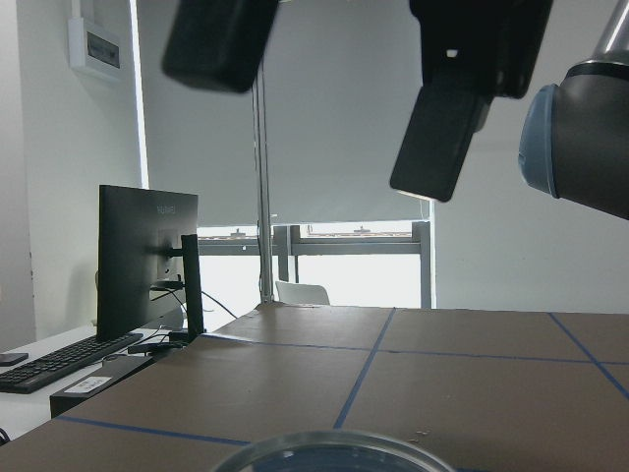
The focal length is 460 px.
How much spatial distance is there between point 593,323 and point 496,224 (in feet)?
4.230

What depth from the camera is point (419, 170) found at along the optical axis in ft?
0.509

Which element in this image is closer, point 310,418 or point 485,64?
point 485,64

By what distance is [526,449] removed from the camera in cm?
53.3

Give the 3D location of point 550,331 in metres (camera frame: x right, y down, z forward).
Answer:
(0.525, 0.209, 1.013)

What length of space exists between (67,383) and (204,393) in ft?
1.729

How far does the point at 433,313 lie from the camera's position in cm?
121.7

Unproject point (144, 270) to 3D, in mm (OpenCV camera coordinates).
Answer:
(-393, 76, 1057)

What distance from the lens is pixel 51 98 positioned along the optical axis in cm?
215.6

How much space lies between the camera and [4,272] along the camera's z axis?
2.058 m

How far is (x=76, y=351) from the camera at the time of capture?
1.241m

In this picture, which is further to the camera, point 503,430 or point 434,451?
point 503,430

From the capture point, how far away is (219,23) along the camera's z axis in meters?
0.079

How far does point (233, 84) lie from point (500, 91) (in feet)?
0.370

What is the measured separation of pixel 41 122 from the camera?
2098mm

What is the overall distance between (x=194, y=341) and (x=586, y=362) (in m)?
0.776

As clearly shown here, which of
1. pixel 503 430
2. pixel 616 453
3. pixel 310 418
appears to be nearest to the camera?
pixel 616 453

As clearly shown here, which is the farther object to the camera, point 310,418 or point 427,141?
point 310,418

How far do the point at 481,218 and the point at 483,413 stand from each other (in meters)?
1.842

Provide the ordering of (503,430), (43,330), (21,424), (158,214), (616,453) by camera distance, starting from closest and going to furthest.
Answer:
(616,453) → (503,430) → (21,424) → (158,214) → (43,330)

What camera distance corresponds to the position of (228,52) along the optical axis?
0.079 meters

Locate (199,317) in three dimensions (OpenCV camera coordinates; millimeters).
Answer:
(-292, 200, 1152)

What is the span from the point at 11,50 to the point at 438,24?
7.921 ft
